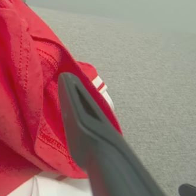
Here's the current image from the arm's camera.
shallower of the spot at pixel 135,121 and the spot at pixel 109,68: The spot at pixel 135,121.
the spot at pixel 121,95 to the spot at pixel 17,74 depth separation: 18.8 cm.
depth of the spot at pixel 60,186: 21.6 cm.
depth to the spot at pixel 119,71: 39.2 cm.
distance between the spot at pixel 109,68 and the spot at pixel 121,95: 4.8 cm.
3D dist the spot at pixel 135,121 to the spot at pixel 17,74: 18.6 cm.
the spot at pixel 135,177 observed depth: 7.6 cm.
